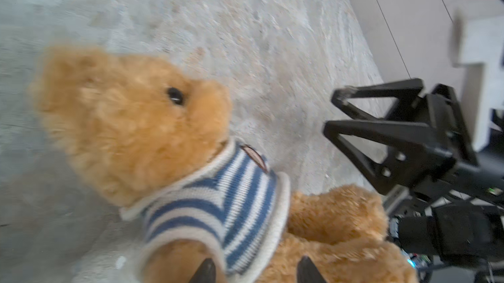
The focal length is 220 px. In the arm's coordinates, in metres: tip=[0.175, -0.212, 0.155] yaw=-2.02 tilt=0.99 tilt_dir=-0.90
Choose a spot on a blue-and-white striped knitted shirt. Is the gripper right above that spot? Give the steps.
Blue-and-white striped knitted shirt: at (225, 208)
Where the gripper would land: (164, 254)
Error right in the image ~ 0.013 m
Error up in the image ~ 0.031 m
Image right, in the arm's axes = (cos(yaw), sin(yaw)) = (cos(-2.02), sin(-2.02)) = (-0.434, -0.901)
Image up, in the arm's axes = (-sin(yaw), cos(yaw)) = (0.901, -0.434)
Move = error right * image right + error up * image up = 0.013 * (-0.434, -0.901) + 0.031 * (0.901, -0.434) = (0.022, -0.025) m
New position = tip + move = (0.175, -0.212) + (0.022, -0.025) = (0.197, -0.237) m
Length of the move = sqrt(0.022**2 + (-0.025)**2) = 0.033 m
Lined up (within 0.02 m)? 0.033 >= 0.02, so no
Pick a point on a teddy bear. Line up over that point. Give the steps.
Teddy bear: at (137, 121)
Where the gripper would land: (164, 254)
Error right in the image ~ -0.050 m
Error up in the image ~ 0.074 m
Image right, in the arm's axes = (cos(yaw), sin(yaw)) = (cos(-2.02), sin(-2.02)) = (-0.434, -0.901)
Image up, in the arm's axes = (-sin(yaw), cos(yaw)) = (0.901, -0.434)
Move = error right * image right + error up * image up = -0.050 * (-0.434, -0.901) + 0.074 * (0.901, -0.434) = (0.088, 0.013) m
New position = tip + move = (0.175, -0.212) + (0.088, 0.013) = (0.263, -0.199) m
Length of the move = sqrt(0.088**2 + 0.013**2) = 0.089 m
Lined up before moving (within 0.02 m)? 0.089 >= 0.02, so no
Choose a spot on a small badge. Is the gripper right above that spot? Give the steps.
Small badge: at (252, 152)
Where the gripper would land: (164, 254)
Error right in the image ~ 0.047 m
Error up in the image ~ 0.080 m
Image right, in the arm's axes = (cos(yaw), sin(yaw)) = (cos(-2.02), sin(-2.02)) = (-0.434, -0.901)
Image up, in the arm's axes = (-sin(yaw), cos(yaw)) = (0.901, -0.434)
Move = error right * image right + error up * image up = 0.047 * (-0.434, -0.901) + 0.080 * (0.901, -0.434) = (0.052, -0.077) m
New position = tip + move = (0.175, -0.212) + (0.052, -0.077) = (0.227, -0.289) m
Length of the move = sqrt(0.052**2 + (-0.077)**2) = 0.093 m
Lined up (within 0.02 m)? 0.093 >= 0.02, so no
